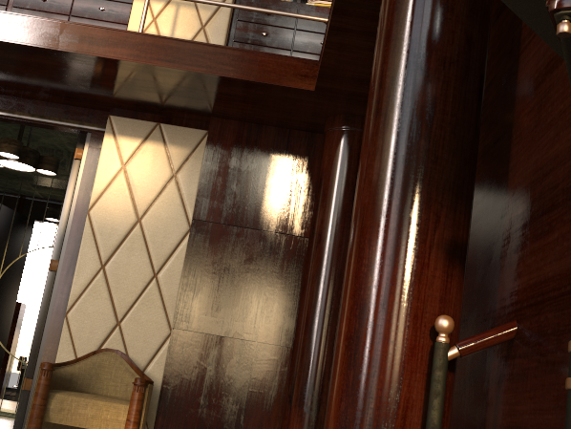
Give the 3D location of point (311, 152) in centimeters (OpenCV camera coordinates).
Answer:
(15, -35, 481)

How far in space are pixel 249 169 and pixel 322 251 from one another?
0.74 metres

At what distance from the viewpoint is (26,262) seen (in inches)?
260

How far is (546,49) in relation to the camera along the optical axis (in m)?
2.07

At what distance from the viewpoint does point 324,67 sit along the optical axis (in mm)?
3896

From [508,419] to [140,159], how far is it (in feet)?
10.8

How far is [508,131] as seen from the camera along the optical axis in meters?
2.31

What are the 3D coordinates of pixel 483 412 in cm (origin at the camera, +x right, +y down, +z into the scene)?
(49, 49, 214)

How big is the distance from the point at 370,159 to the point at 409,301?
394mm

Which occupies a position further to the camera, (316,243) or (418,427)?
(316,243)

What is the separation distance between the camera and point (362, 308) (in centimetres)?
209

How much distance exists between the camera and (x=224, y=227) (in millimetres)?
4690

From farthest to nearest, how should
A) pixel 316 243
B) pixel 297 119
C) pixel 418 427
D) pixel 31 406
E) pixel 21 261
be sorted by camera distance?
pixel 21 261, pixel 297 119, pixel 316 243, pixel 31 406, pixel 418 427

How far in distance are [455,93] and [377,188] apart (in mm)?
321

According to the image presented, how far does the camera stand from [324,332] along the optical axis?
4221mm

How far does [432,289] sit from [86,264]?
3.02 m

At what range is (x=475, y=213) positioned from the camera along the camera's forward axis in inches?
99.7

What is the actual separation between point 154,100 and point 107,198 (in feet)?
2.02

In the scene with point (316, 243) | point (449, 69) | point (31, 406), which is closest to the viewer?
point (449, 69)

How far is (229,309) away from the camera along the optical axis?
4.60 metres

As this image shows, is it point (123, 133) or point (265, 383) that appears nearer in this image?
point (265, 383)

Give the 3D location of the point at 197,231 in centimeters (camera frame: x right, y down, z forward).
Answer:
(-49, 9, 468)

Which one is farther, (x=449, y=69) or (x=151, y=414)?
(x=151, y=414)
